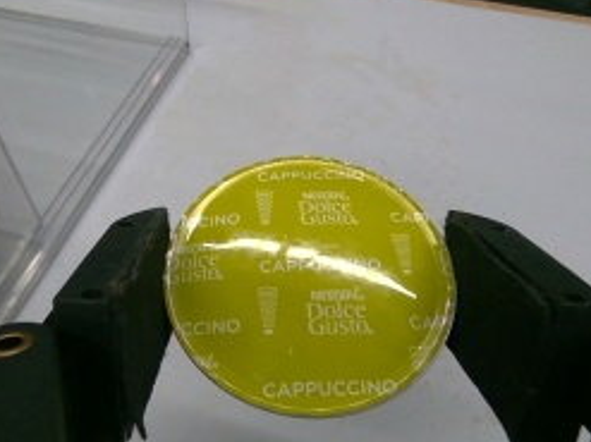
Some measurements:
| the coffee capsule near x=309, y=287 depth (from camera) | 8.1 cm |
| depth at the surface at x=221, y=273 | 8.3 cm |
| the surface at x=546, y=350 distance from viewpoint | 7.0 cm |
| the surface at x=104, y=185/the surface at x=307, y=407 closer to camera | the surface at x=307, y=407 |
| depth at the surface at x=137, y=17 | 28.0 cm |
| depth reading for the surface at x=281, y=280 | 8.2 cm |
